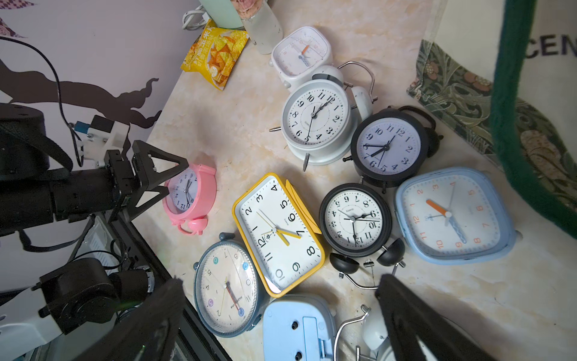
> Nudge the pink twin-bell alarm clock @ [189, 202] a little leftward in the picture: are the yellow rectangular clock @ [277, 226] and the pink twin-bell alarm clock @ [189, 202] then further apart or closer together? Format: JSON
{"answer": "further apart"}
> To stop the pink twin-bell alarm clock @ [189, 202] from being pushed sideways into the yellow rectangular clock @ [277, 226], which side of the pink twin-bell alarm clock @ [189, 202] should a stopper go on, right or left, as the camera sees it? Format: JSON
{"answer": "right"}
